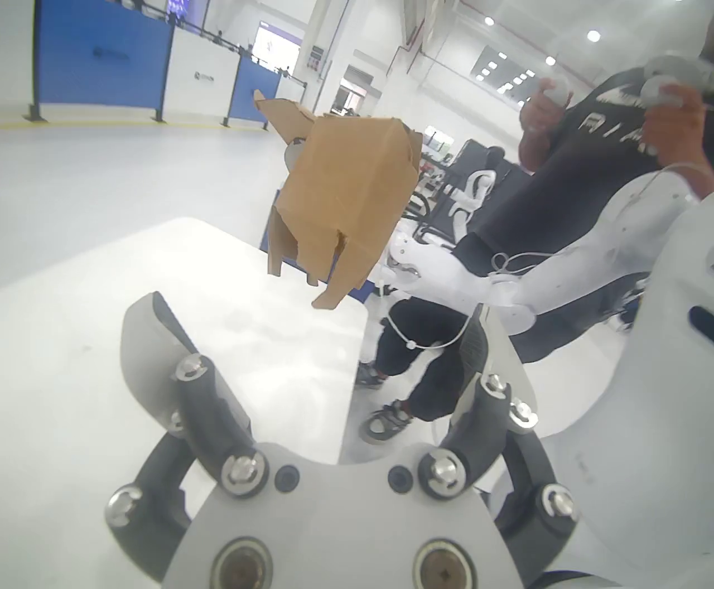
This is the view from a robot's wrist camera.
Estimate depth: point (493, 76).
5.63 m
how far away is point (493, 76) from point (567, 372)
6.41 m
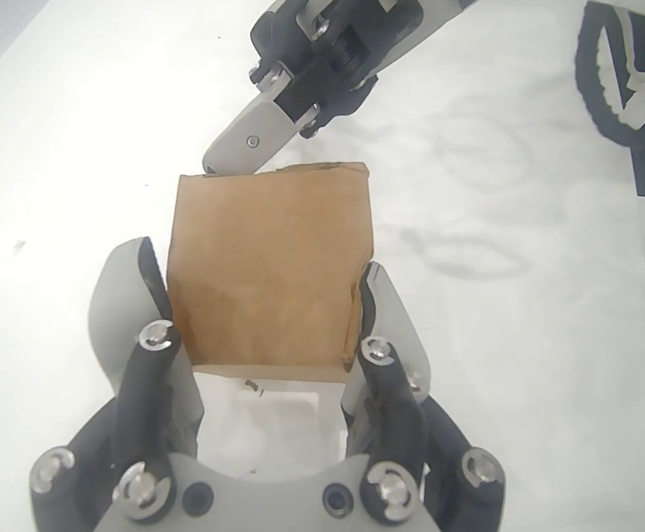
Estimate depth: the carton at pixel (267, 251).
0.12 m
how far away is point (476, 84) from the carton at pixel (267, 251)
0.24 m
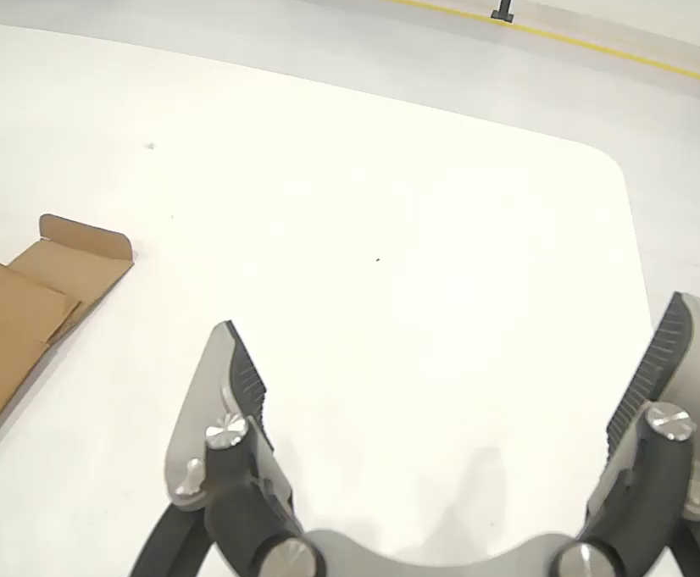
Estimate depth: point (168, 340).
0.29 m
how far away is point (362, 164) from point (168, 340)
0.24 m
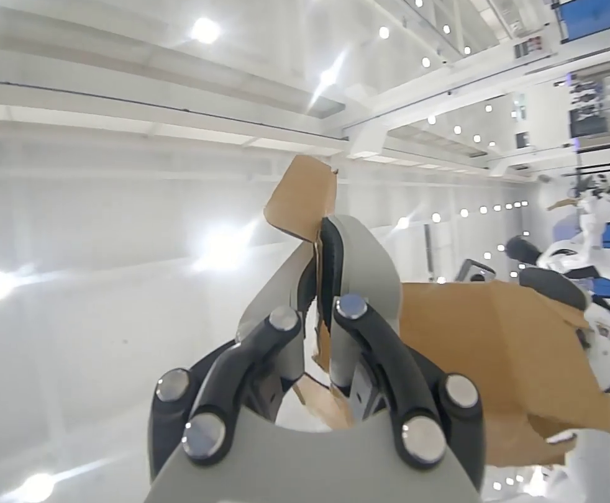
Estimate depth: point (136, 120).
2.82 m
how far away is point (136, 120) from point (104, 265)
1.49 m
